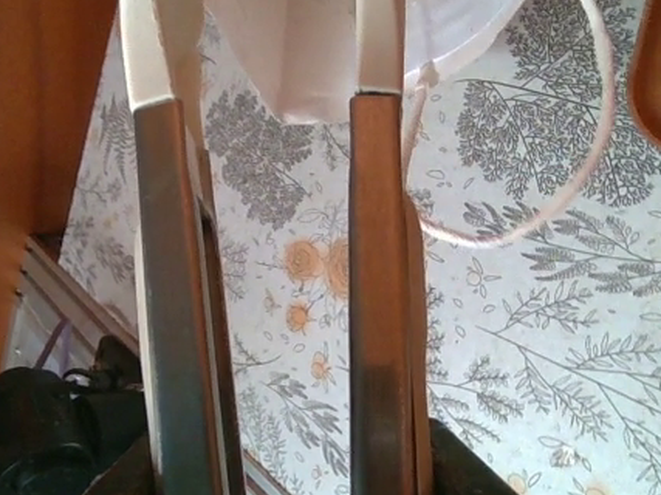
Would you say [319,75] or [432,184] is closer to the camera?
[319,75]

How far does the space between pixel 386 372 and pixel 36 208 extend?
708mm

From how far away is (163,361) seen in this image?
74mm

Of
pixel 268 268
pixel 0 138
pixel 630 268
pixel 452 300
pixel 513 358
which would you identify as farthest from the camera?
pixel 0 138

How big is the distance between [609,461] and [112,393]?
0.355m

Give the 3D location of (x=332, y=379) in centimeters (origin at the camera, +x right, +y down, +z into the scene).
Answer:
(0.0, 8.5, 38.7)

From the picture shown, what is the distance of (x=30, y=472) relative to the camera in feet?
1.258

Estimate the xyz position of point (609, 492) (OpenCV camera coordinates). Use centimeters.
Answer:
(12.5, 11.1, 28.0)

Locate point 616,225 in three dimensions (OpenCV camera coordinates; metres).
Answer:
(0.129, -0.010, 0.282)

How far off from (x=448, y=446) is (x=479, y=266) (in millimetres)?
254

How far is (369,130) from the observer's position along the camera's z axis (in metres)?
0.082

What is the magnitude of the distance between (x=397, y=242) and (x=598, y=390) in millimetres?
244

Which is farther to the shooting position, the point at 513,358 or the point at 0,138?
the point at 0,138

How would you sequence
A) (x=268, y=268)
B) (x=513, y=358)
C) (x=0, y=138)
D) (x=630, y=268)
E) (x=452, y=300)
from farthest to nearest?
(x=0, y=138) → (x=268, y=268) → (x=452, y=300) → (x=513, y=358) → (x=630, y=268)

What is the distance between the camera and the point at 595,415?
0.285 meters

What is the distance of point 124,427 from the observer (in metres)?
0.448

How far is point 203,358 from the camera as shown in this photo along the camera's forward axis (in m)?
0.074

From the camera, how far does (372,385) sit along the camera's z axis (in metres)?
0.076

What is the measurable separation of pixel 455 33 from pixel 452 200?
0.106 m

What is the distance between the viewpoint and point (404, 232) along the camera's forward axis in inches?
3.15

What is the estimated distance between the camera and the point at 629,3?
0.282m

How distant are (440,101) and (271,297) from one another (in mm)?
177
